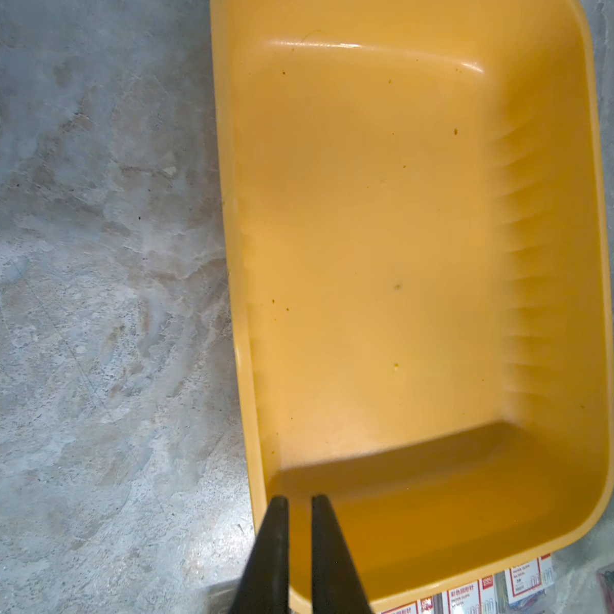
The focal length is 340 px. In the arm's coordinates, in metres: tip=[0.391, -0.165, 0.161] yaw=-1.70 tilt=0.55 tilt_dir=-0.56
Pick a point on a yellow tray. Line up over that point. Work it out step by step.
Yellow tray: at (409, 120)
Where the gripper would land: (258, 424)
Gap right in the picture: about 0.126 m
Gap up in the picture: about 0.197 m
Picture right, in the arm's axes = (cos(yaw), sin(yaw)) = (cos(-1.70), sin(-1.70)) = (-0.129, -0.992)
Picture up, in the arm's axes = (-sin(yaw), cos(yaw)) = (0.992, -0.129)
Move = gap right * picture right + gap up * picture up = 0.126 * (-0.129, -0.992) + 0.197 * (0.992, -0.129) = (0.179, -0.150) m
Goal = tip + move = (0.391, -0.165) + (0.179, -0.150) = (0.570, -0.315) m
Length of the move = sqrt(0.179^2 + (-0.150)^2) = 0.234 m
Lined up to begin with (within 0.02 m)? 0.234 >= 0.02, so no
